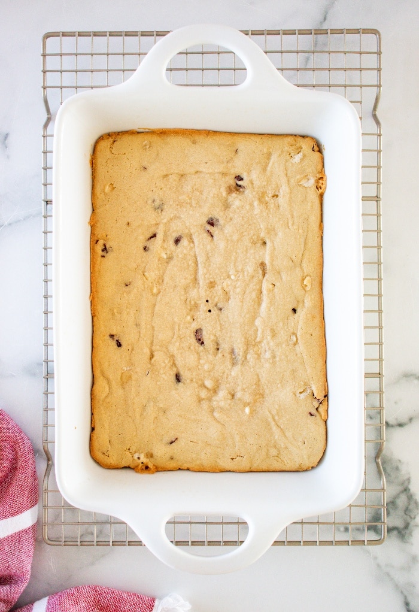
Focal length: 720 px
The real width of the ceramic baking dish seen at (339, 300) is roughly 9 inches.
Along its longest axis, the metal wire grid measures 17 inches.
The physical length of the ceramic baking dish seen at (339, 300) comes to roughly 17 inches.
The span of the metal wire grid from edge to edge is 11 inches.
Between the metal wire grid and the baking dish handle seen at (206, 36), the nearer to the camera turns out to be the baking dish handle.
